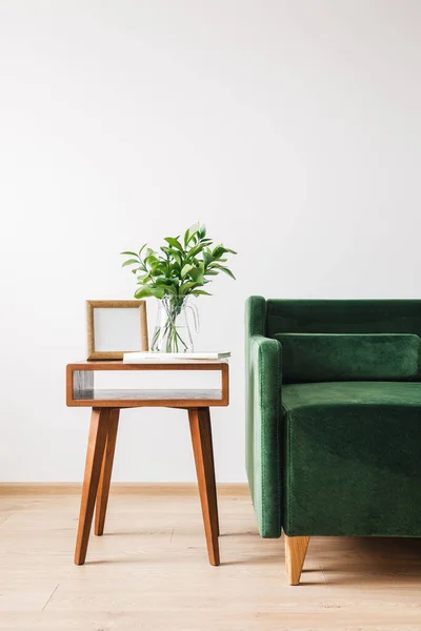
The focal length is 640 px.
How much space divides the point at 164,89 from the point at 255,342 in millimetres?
1269

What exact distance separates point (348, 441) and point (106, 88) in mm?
1699

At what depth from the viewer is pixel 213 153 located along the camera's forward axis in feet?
8.20

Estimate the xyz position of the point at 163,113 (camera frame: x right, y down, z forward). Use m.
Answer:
(-0.18, -0.79, 2.50)

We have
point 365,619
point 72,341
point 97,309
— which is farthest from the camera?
point 72,341

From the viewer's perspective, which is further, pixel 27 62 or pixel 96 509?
pixel 27 62

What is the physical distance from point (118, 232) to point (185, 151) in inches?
16.3

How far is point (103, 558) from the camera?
1.78 metres

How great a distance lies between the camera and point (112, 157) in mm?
2498

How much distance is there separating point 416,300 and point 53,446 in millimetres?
1473

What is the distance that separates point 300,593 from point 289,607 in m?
0.09

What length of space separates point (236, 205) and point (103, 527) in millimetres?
1281

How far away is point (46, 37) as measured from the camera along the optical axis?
2.49 meters

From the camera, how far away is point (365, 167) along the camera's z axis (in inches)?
98.2

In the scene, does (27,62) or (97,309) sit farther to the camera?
(27,62)

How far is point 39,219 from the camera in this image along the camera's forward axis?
8.20 ft

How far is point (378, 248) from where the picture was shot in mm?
2492

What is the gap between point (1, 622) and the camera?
4.54 feet

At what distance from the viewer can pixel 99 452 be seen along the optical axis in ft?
5.70

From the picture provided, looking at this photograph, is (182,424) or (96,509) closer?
(96,509)

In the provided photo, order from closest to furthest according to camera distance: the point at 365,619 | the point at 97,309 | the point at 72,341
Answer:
the point at 365,619 → the point at 97,309 → the point at 72,341

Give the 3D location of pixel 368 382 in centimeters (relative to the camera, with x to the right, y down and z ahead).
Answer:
(51, 22, 206)

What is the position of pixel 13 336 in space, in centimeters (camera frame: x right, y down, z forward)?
(-77, 8, 249)
